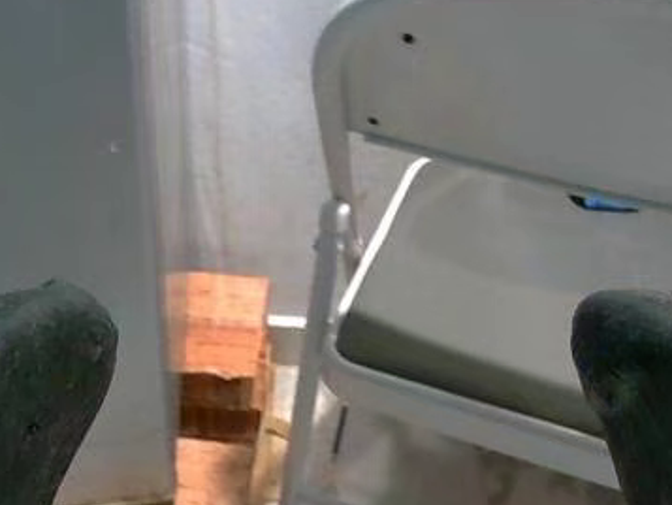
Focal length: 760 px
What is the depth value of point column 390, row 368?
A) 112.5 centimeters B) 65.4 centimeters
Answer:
B) 65.4 centimeters
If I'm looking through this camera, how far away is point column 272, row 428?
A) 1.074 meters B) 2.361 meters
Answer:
A) 1.074 meters
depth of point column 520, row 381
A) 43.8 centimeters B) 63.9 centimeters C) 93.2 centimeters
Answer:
B) 63.9 centimeters
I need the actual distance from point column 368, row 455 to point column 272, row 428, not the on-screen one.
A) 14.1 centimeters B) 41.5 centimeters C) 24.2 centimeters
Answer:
A) 14.1 centimeters
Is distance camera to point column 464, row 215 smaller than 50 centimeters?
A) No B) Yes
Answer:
A) No
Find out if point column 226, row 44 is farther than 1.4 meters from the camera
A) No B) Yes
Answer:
A) No
